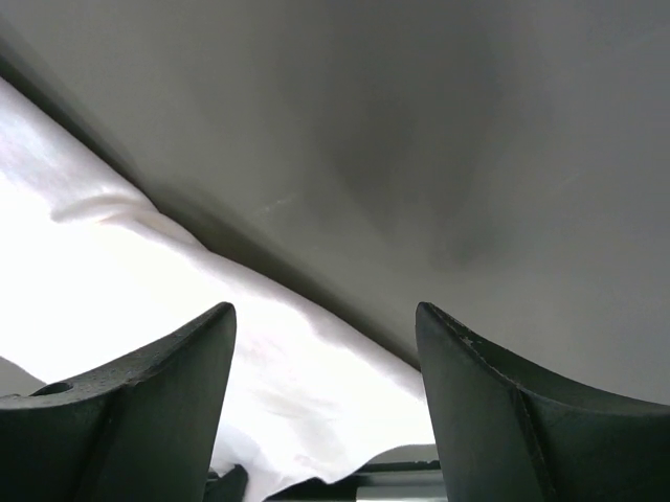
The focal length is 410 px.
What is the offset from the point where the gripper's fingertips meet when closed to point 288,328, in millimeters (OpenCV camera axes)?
(-18, 15, 46)

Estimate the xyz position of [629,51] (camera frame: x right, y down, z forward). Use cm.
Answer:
(8.0, -5.5, 11.0)

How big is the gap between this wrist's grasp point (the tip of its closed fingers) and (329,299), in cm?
4.2

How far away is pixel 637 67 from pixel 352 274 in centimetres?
11.8

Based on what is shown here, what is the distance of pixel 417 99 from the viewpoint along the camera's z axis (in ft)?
0.430

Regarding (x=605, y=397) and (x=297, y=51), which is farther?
(x=297, y=51)

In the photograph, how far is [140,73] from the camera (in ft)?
0.494

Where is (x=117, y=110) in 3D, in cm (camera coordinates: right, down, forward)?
(-8.7, -5.8, 16.2)

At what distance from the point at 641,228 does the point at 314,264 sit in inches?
4.77

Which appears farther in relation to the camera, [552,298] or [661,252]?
[552,298]

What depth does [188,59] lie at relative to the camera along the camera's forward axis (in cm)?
14.2

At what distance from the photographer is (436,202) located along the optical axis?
5.88 inches

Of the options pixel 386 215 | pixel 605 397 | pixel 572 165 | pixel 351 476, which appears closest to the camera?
pixel 605 397

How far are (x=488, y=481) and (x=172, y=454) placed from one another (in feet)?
0.218

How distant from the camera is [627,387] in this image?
17.5 cm

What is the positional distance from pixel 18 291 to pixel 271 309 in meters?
0.166

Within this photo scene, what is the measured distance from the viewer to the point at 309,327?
19.0 centimetres

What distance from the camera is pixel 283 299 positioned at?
0.618 feet

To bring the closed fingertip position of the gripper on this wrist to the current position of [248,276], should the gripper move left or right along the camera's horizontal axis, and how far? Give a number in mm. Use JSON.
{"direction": "left", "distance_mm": 36}

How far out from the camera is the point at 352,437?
230 mm

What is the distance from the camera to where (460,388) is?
99 millimetres

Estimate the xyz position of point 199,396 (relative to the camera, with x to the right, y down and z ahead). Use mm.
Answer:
(-35, 37, 105)

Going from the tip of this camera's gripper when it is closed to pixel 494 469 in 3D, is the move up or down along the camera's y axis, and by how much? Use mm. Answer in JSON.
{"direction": "down", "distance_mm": 21}

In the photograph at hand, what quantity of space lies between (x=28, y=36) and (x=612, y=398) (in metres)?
0.212

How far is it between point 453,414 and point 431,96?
94 millimetres

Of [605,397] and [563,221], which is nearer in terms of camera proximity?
[605,397]

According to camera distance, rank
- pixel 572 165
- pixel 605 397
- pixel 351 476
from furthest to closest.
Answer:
pixel 351 476
pixel 572 165
pixel 605 397
